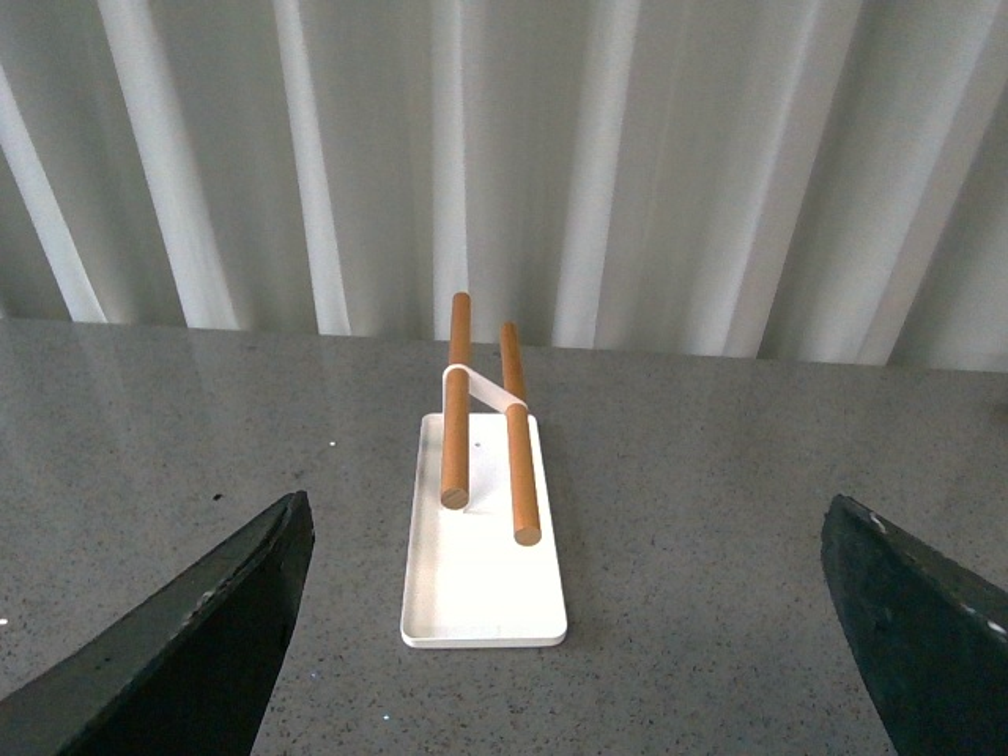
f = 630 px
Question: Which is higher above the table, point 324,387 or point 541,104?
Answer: Point 541,104

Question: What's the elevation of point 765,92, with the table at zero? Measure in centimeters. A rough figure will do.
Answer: 29 centimeters

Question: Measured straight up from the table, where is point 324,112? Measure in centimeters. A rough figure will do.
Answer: 25 centimeters

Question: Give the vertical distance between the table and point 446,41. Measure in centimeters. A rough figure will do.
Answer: 32 centimeters

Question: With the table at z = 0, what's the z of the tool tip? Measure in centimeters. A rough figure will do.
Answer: 28 centimeters

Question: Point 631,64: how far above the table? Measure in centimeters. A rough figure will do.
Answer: 30 centimeters

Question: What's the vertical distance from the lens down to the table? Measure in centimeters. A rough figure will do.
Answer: 35 centimeters

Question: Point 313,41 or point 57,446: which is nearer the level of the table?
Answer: Point 57,446

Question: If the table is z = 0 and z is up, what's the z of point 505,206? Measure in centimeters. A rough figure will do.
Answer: 16 centimeters

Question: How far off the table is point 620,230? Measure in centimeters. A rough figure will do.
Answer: 15 centimeters

